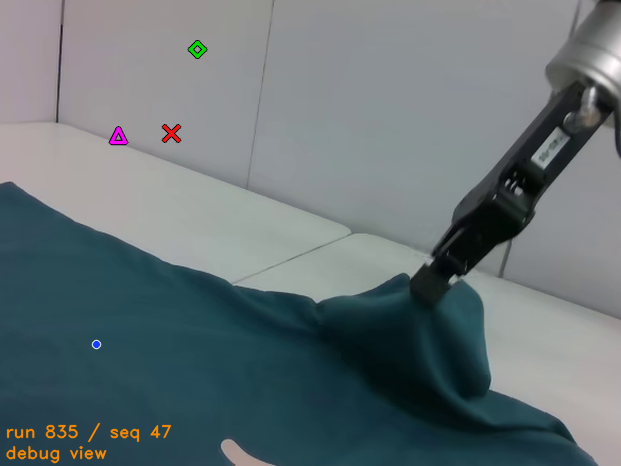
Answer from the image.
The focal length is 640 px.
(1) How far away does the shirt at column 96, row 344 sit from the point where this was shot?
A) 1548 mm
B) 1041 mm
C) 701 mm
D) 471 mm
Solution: D)
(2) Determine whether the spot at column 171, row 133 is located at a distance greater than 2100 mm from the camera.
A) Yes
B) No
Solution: B)
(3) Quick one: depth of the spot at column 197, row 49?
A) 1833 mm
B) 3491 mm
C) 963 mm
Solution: C)
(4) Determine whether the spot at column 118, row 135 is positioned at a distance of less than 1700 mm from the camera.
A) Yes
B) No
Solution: A)
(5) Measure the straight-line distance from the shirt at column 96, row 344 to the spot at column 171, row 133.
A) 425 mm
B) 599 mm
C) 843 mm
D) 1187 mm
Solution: B)
